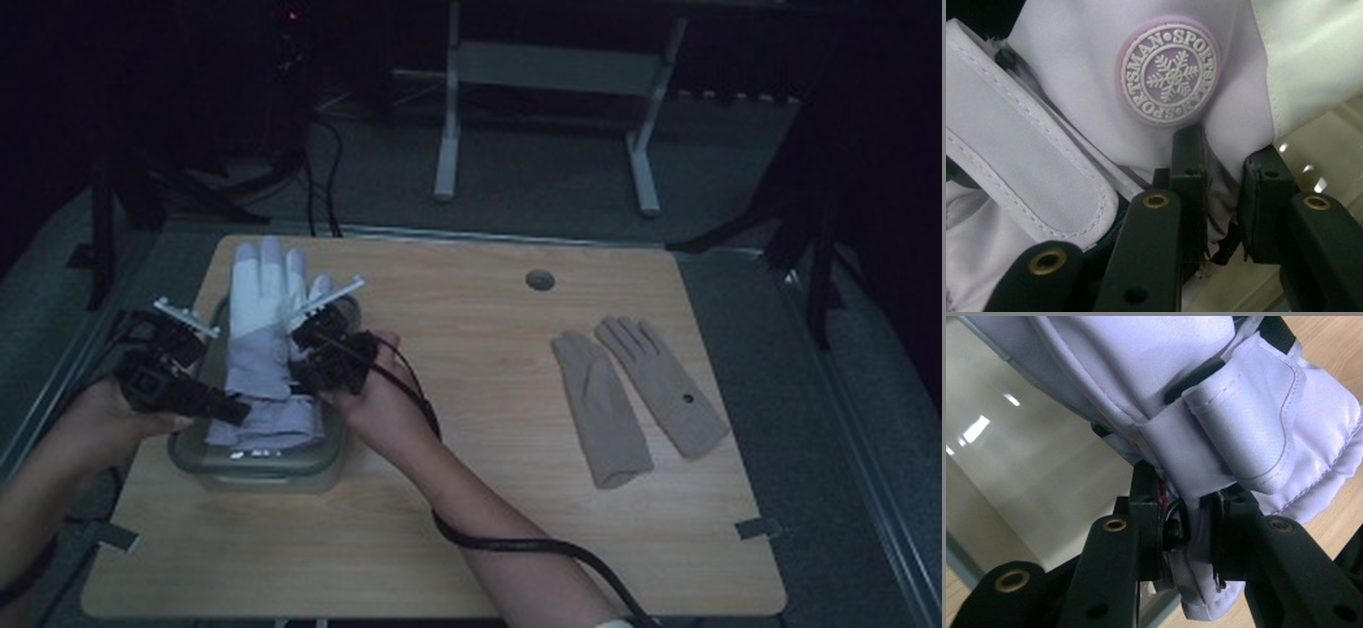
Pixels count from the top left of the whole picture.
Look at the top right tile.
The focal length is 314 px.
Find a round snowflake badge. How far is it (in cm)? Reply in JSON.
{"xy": [1171, 72], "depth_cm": 7.8}
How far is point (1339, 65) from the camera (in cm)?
8.0
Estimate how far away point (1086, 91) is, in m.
0.077
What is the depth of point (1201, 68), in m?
0.079
